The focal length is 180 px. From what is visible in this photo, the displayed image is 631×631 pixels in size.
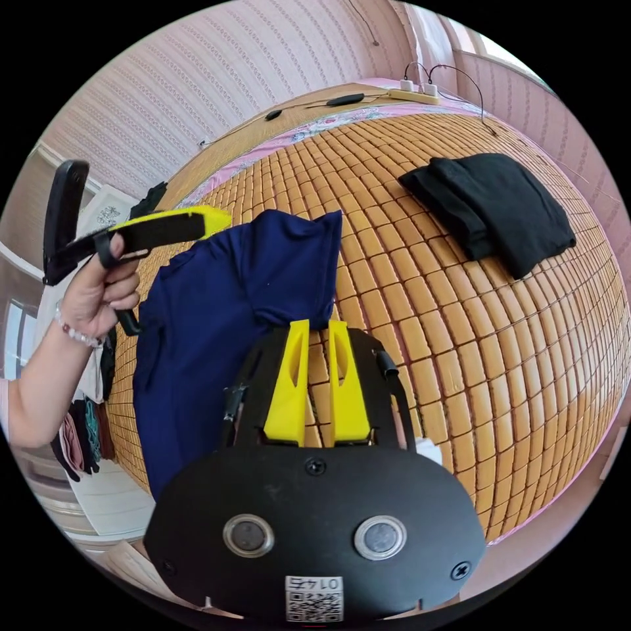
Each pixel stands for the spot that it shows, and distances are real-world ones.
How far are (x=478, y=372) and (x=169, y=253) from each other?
0.652m

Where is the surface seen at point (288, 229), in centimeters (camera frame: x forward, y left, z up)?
(22.3, 3.8, 12.2)

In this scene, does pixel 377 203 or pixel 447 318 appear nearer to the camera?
pixel 447 318

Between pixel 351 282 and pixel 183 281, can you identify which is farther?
pixel 183 281

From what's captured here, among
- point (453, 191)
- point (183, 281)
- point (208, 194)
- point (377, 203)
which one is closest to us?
point (453, 191)

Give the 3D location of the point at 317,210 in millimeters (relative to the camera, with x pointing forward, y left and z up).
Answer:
(233, 0, 157)

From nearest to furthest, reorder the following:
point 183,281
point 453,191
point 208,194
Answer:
1. point 453,191
2. point 183,281
3. point 208,194

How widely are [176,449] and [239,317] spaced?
26.7cm

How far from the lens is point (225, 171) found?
0.423 metres

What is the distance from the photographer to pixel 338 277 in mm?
194

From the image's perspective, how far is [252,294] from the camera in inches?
8.66

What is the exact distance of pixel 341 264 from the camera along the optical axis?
0.646 ft

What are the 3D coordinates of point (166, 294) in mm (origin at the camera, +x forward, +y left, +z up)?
(315, 324, 59)

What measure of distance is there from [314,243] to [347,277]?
66 mm

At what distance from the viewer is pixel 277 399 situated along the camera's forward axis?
69 mm

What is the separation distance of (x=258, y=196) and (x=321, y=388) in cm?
34.8

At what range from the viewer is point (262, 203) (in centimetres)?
28.4

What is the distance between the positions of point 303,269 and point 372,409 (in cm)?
17.7

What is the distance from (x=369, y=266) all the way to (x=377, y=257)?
1.4cm

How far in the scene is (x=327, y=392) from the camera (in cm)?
16.4

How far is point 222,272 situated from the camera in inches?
10.31

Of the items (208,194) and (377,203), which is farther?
(208,194)

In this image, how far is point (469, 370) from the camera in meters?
0.125
